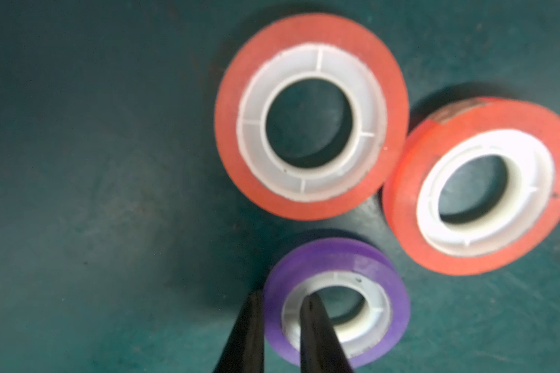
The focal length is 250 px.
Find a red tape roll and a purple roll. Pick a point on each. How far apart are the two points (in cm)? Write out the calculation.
Red tape roll: at (476, 128), depth ≈ 6.4 cm
Purple roll: at (330, 261), depth ≈ 7.5 cm
Gap in the image plane ≈ 5.1 cm
Depth gap = 7.5 - 6.4 = 1.1 cm
Distance = √(gap in the image plane² + depth gap²) = √(5.1² + 1.1²) = 5.2 cm
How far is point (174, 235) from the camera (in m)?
0.082
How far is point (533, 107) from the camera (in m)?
0.063
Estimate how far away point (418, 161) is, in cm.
6.8
